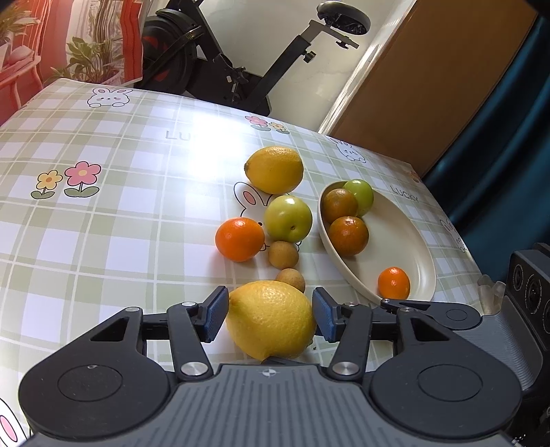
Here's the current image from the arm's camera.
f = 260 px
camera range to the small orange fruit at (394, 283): 9.5 in
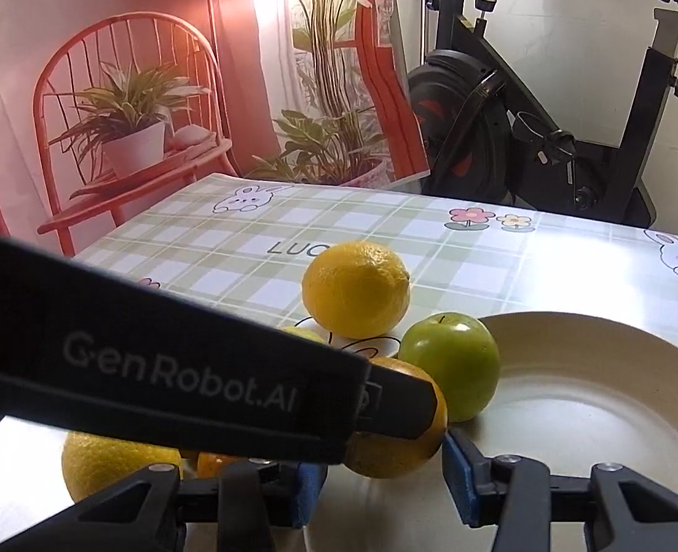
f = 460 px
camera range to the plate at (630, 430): 6.6 in
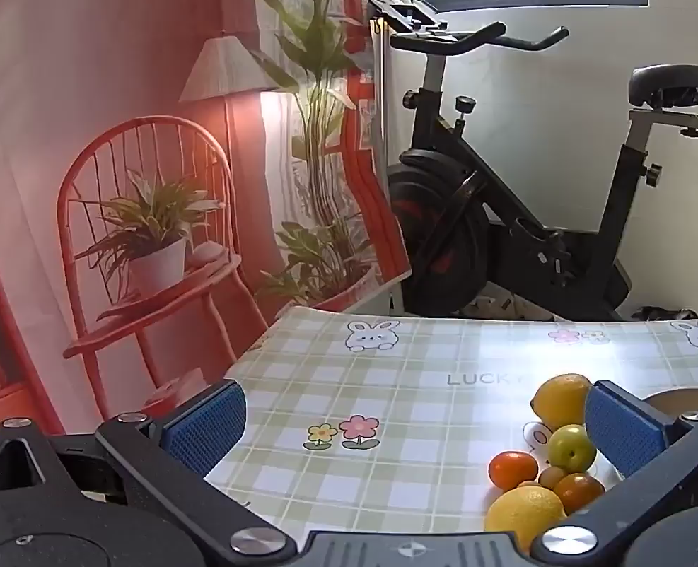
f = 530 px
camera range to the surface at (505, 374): 22.9 in
